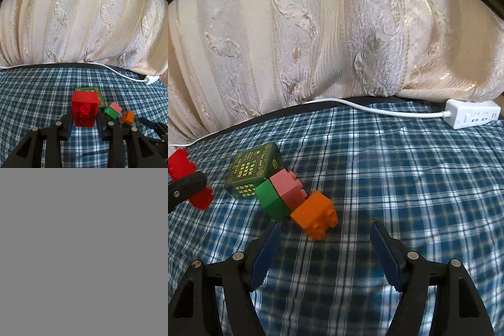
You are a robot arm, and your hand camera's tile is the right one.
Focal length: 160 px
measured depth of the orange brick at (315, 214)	4.7 inches
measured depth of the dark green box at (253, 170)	6.7 inches
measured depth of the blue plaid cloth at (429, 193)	5.7 inches
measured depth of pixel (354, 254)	4.7 inches
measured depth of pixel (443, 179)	6.0 inches
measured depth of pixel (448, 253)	3.9 inches
